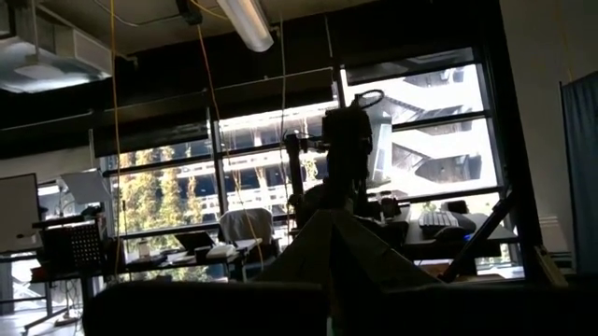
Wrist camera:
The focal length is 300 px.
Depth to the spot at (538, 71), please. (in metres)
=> It's about 2.66 m away.
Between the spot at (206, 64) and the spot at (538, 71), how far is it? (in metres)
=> Straight line: 3.10 m.
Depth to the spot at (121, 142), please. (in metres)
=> Its depth is about 3.17 m.
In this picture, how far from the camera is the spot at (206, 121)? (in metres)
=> 3.13 m from the camera.
